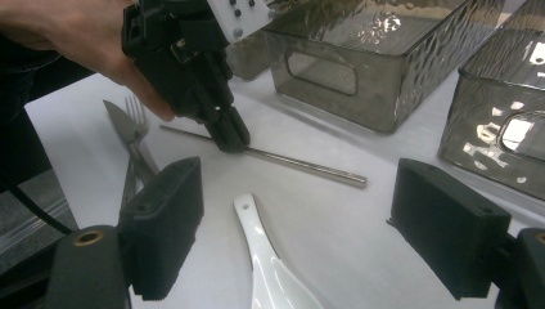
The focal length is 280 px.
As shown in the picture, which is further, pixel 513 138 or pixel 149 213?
pixel 513 138

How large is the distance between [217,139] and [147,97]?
0.069 meters

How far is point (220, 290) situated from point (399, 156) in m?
0.173

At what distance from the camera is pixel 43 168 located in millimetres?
1301

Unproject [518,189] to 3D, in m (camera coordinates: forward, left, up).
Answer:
(0.188, -0.167, -0.024)

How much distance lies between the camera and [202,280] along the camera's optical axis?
0.188 meters

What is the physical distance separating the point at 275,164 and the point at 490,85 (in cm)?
16.2

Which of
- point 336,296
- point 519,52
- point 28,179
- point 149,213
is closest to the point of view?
point 149,213

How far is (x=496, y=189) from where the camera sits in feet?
0.640

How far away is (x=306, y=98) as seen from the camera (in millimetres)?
300

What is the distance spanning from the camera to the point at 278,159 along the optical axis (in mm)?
256

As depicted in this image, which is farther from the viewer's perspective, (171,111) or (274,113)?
(274,113)

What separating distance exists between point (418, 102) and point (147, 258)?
10.60 inches

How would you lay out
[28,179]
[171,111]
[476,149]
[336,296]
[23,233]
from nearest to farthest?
[336,296] → [476,149] → [171,111] → [23,233] → [28,179]

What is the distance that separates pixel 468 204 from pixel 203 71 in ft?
0.672

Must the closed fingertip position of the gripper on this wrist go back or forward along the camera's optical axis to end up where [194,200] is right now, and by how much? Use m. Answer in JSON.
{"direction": "back", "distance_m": 0.024}

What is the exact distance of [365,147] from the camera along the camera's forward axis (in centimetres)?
24.8

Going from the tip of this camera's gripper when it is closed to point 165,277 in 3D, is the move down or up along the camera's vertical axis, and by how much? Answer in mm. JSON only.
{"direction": "down", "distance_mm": 24}

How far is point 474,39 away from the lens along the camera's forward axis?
0.309 meters

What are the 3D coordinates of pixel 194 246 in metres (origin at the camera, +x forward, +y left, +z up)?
(0.207, 0.057, -0.068)

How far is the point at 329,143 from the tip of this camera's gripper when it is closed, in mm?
155

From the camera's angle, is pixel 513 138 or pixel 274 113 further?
pixel 274 113

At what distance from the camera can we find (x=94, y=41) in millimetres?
208

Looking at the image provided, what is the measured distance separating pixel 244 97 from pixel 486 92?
241mm

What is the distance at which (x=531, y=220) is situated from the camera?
177 millimetres

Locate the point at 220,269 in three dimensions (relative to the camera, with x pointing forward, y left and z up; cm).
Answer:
(19.1, 3.5, -7.9)

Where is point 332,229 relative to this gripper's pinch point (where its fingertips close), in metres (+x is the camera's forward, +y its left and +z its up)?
(0.085, -0.034, -0.047)
